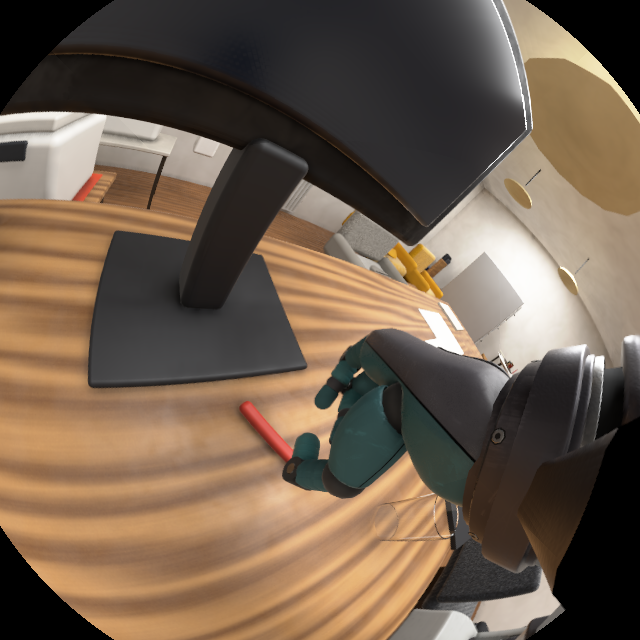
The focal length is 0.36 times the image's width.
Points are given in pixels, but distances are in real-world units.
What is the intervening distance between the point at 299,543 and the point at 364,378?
0.203m

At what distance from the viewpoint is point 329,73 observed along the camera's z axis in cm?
9.1

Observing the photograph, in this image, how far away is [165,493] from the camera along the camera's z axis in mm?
127

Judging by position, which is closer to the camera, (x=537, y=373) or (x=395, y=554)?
(x=537, y=373)

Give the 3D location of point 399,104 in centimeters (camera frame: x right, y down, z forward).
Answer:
(6.7, -18.1, 12.3)

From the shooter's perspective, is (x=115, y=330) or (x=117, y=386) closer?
(x=117, y=386)

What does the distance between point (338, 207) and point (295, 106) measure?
325.9cm

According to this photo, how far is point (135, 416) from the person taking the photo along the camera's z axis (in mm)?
152

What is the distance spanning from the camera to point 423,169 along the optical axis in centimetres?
19.7

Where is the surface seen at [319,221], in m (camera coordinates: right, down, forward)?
(-0.007, -1.424, 3.108)

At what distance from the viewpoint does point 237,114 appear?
10.8cm

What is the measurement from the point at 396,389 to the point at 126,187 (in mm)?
2281

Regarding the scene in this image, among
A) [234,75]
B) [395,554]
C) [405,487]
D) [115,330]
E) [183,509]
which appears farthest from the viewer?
[405,487]

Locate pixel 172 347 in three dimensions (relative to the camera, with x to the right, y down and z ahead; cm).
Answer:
(-15.7, 2.9, 20.9)

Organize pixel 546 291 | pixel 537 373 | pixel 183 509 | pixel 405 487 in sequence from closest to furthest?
pixel 537 373
pixel 183 509
pixel 405 487
pixel 546 291

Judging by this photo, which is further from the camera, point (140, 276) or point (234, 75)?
point (140, 276)

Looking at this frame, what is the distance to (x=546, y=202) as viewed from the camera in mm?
1821

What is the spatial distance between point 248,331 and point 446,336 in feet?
3.259

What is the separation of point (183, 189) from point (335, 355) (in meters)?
2.259

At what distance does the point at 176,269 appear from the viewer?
0.269 meters

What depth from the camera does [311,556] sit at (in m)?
0.153

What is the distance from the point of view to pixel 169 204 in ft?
4.695

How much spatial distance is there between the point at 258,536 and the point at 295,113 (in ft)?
1.179
